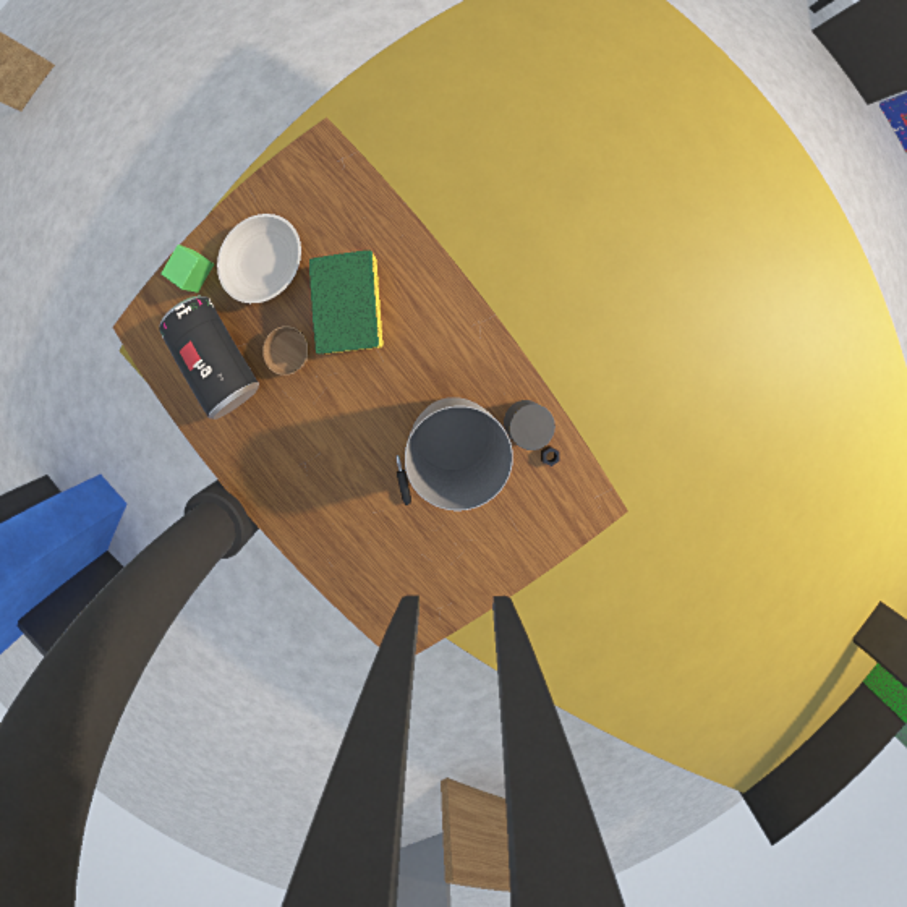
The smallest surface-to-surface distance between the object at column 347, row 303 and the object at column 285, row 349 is 1.4 centimetres.
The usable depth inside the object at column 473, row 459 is 10.4 centimetres.
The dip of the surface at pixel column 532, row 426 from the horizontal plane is 0°.
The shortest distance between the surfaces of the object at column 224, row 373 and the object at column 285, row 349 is 1.8 centimetres.
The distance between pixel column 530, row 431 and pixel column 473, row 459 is 7.2 centimetres.
